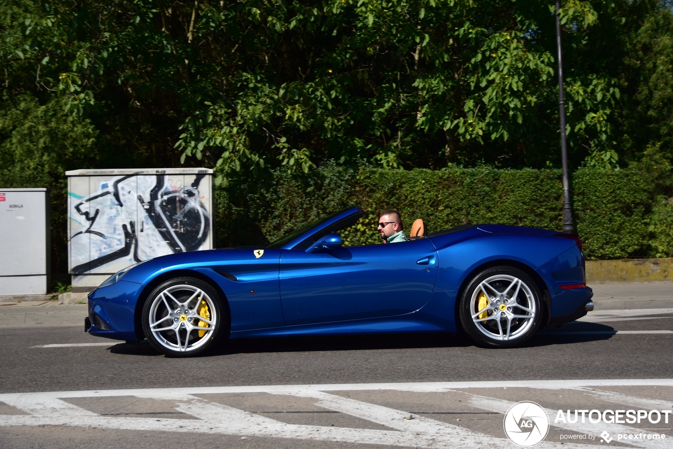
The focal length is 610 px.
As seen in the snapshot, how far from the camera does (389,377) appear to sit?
458 centimetres

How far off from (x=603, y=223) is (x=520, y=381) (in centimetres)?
777

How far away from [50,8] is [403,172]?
6.59m

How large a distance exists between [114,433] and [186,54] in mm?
8930

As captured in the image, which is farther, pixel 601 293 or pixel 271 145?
pixel 271 145

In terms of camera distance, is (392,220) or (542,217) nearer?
(392,220)

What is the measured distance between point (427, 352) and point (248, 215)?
605cm

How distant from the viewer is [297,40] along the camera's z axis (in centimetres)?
1331

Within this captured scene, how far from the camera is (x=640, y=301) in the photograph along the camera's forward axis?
333 inches

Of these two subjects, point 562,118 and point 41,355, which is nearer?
point 41,355

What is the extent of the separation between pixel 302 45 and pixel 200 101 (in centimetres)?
345

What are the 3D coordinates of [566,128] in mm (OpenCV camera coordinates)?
(4274, -1779, 11297)

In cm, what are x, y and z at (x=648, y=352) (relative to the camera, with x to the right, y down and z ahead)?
(273, 112, 532)

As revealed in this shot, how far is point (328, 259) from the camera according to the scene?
5.21m

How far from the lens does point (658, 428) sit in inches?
133

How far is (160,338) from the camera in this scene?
17.1 ft

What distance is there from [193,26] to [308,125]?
11.8ft

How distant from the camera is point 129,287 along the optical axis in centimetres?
520

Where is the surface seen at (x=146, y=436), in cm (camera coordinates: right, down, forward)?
(-107, 119, 342)

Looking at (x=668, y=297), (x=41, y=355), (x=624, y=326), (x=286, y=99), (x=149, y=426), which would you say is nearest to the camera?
(x=149, y=426)

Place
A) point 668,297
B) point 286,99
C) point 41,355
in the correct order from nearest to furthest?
1. point 41,355
2. point 668,297
3. point 286,99

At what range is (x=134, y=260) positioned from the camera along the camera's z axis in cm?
965

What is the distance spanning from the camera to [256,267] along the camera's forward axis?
5.21 m
